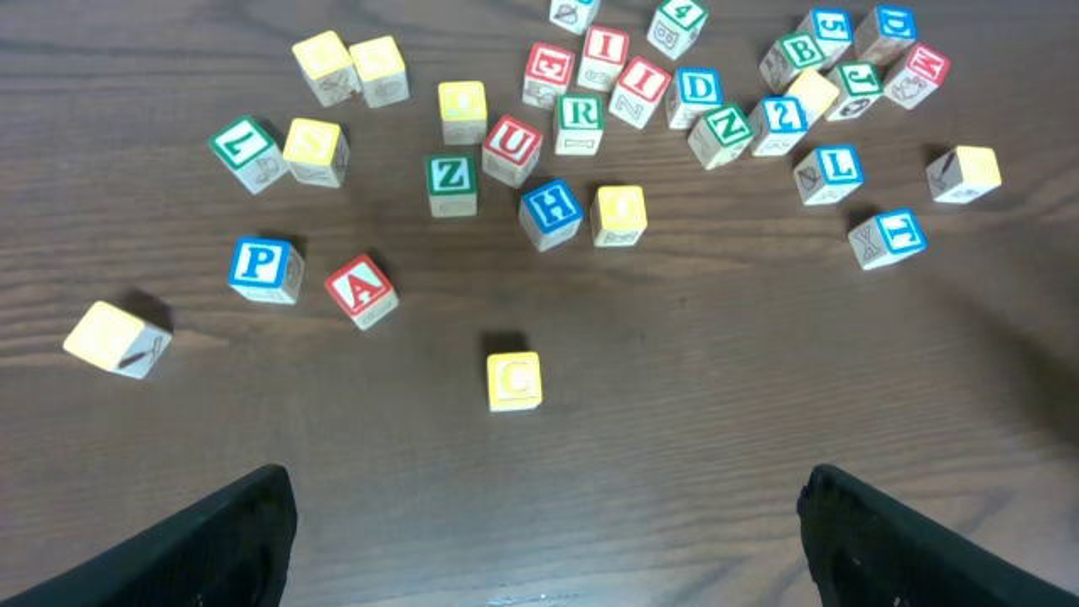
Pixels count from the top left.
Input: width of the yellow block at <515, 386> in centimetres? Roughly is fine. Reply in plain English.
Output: Width-wise, the yellow block at <515, 386> comes in at 3cm.
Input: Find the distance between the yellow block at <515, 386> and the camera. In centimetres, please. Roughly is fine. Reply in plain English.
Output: The yellow block at <515, 386> has a depth from the camera of 31cm.
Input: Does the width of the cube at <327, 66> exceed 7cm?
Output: No
